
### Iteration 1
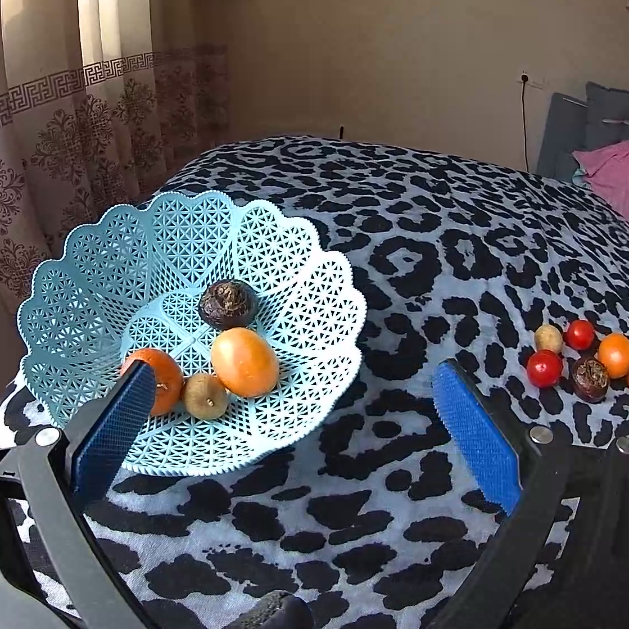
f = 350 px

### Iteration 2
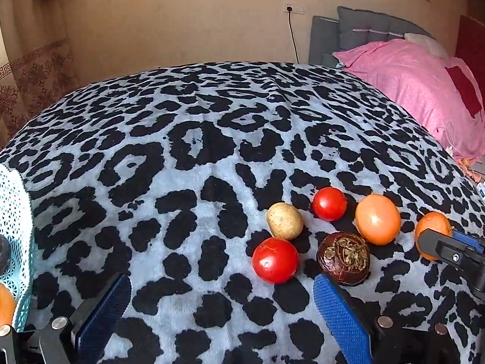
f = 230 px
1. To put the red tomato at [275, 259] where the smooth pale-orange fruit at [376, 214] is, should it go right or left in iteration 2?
right
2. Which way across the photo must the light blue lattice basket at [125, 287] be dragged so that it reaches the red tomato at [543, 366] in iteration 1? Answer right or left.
right
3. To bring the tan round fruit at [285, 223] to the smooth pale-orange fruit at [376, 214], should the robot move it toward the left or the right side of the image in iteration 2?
right
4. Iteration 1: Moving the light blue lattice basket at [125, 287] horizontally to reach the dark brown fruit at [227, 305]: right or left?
right
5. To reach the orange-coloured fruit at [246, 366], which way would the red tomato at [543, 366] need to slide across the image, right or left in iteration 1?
left
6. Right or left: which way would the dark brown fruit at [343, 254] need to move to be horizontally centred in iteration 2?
left
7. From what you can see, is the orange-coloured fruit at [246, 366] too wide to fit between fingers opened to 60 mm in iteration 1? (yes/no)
no
